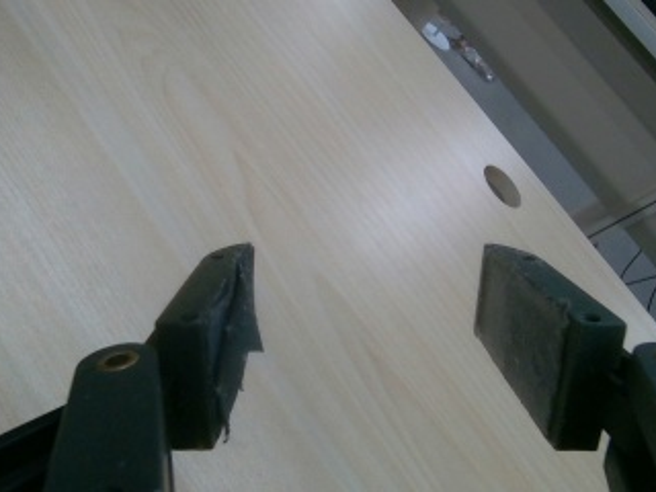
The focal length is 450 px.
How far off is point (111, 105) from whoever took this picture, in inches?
9.2 inches

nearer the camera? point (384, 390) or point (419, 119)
point (384, 390)

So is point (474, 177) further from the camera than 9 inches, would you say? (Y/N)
Y

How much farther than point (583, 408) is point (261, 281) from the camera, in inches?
6.3 inches

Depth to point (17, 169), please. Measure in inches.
7.5 inches

